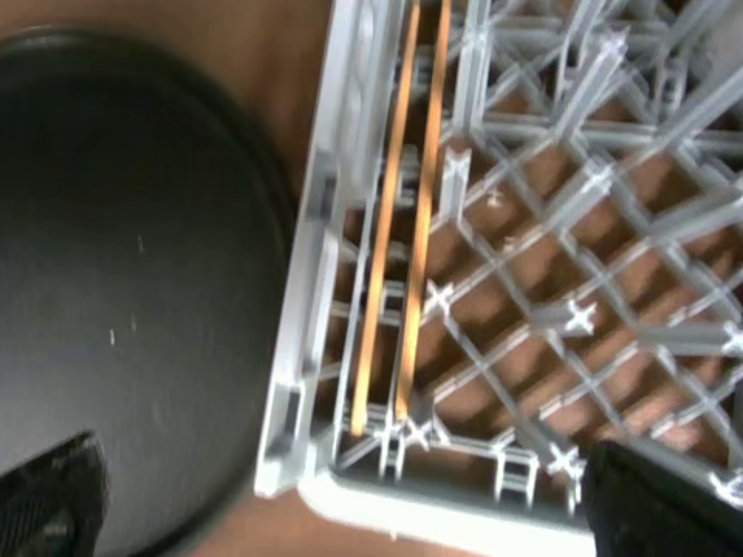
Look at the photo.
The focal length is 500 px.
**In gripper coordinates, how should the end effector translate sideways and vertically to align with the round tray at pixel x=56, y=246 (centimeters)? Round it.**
Move 19 cm left and 5 cm down.

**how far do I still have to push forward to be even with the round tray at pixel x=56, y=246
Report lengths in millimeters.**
The round tray at pixel x=56, y=246: 241 mm.

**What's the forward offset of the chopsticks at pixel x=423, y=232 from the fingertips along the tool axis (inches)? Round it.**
7 in along the approach axis.

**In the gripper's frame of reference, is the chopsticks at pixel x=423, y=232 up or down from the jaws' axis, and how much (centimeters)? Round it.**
It's 2 cm down in the gripper's frame.

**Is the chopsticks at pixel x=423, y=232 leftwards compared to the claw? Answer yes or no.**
no

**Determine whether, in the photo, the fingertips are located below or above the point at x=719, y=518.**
In the photo, the fingertips are above the point at x=719, y=518.

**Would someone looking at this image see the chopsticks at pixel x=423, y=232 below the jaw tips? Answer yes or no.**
No.

